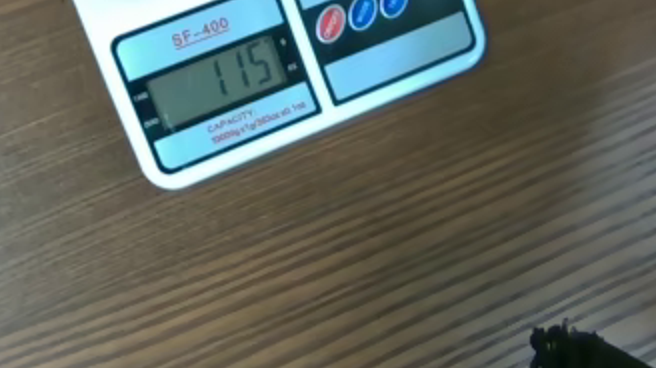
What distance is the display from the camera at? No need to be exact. about 25 cm
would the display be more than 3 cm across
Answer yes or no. no
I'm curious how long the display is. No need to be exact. about 5 cm
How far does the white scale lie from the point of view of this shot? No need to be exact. about 25 cm
